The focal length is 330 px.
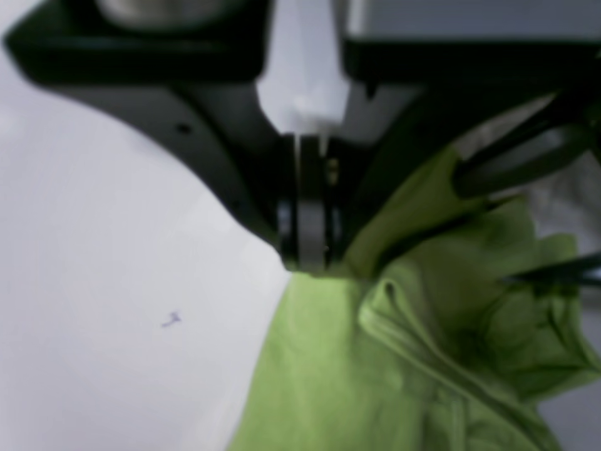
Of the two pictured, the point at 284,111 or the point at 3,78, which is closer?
the point at 3,78

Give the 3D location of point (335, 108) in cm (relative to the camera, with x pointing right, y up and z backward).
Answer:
(1.8, 6.0, -17.3)

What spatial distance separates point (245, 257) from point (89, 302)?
5.8 cm

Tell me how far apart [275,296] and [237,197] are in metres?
0.083

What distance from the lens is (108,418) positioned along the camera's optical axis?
12.2cm

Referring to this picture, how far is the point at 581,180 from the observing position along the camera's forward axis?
279 mm

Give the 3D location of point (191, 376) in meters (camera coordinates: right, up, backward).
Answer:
(-0.044, -0.061, -0.136)

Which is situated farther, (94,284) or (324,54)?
(324,54)

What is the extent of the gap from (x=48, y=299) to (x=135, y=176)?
0.166 feet

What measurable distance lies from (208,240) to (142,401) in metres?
0.064

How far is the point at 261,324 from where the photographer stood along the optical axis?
14.8 centimetres

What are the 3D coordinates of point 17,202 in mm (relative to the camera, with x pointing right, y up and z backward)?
(-93, 8, -112)

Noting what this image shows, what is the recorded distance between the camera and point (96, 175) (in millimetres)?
123

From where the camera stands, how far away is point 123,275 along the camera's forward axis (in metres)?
0.126

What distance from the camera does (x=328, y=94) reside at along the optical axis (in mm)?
171

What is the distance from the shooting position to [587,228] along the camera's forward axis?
0.283 meters

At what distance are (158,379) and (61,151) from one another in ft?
0.295

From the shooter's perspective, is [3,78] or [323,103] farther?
[323,103]

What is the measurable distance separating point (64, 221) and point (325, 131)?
0.384 ft

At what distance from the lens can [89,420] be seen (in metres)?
0.120

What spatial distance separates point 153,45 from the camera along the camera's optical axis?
0.125 ft
